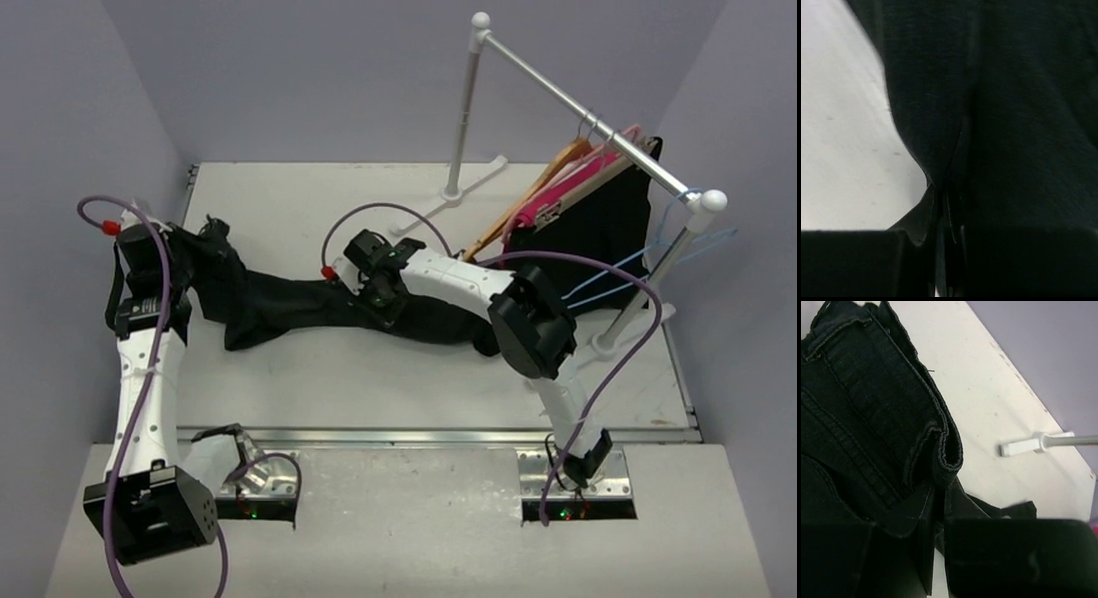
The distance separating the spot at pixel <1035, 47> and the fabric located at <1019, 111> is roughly 1.4 inches.
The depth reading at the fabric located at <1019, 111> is 5.8 inches.
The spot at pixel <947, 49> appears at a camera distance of 5.1 inches.
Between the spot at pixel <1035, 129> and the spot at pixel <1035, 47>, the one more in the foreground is the spot at pixel <1035, 47>.
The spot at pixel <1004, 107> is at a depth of 5.7 inches.
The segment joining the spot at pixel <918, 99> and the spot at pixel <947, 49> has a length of 1.2 inches.
